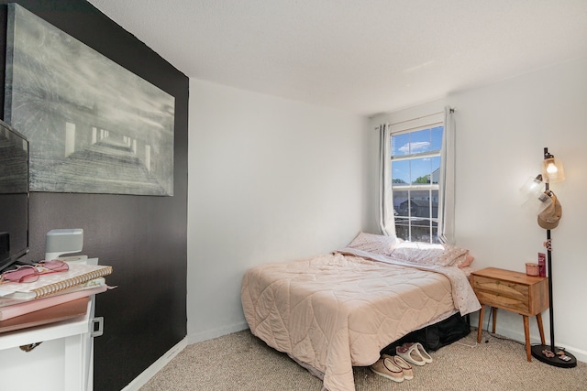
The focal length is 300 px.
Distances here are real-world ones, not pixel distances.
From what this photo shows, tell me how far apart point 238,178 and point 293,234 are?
962mm

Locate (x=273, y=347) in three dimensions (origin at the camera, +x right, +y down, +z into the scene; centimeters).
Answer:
(-16, 126, 246)

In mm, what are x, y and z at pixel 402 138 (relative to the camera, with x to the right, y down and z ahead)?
(1450, -759, 3967)

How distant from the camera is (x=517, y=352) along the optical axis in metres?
2.52

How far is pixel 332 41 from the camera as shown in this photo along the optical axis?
216cm

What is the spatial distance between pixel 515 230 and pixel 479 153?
2.74 ft

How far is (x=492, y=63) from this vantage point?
2525mm

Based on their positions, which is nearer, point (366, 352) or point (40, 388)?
point (40, 388)

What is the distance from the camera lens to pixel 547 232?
2.59m

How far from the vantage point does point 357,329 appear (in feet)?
6.25

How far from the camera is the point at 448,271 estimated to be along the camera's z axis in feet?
8.99

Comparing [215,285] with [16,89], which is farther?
[215,285]

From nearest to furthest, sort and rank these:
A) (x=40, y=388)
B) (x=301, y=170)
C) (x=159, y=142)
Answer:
(x=40, y=388) → (x=159, y=142) → (x=301, y=170)

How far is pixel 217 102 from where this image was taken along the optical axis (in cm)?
293

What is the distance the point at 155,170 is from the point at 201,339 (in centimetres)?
162

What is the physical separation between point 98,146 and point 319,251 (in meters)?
2.64

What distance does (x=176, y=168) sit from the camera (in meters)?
2.58

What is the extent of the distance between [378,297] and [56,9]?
8.51ft

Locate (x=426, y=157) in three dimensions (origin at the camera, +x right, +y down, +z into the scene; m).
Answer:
(1.65, -0.47, 3.69)

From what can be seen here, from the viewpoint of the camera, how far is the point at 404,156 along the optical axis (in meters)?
3.92

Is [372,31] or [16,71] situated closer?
[16,71]

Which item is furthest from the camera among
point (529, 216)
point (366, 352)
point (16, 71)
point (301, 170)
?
point (301, 170)

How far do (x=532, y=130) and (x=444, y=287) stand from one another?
166 cm
